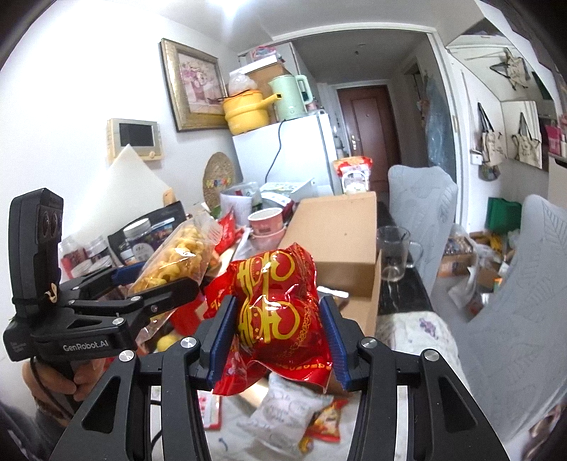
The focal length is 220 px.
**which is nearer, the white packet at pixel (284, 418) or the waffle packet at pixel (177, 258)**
waffle packet

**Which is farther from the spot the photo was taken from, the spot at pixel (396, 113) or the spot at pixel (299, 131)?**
spot at pixel (396, 113)

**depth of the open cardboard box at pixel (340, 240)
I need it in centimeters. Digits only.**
46.3

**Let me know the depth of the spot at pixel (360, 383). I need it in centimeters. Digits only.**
6.1

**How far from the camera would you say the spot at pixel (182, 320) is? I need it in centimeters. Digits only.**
41.5

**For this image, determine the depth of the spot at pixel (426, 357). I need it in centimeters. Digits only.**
6.0

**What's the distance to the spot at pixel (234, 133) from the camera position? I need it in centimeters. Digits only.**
101.6

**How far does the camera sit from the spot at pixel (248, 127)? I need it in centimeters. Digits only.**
97.2

